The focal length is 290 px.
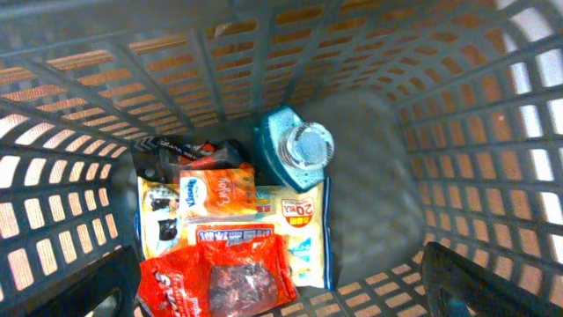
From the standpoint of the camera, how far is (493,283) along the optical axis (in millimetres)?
65

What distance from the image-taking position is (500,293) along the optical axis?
62mm

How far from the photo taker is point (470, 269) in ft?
0.24

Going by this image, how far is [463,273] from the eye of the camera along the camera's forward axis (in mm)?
73

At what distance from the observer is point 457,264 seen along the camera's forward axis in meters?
0.08

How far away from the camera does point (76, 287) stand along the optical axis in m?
0.07

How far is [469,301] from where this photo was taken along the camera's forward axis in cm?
7.1

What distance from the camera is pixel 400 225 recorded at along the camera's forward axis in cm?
34.8

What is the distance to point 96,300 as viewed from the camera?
7.5cm
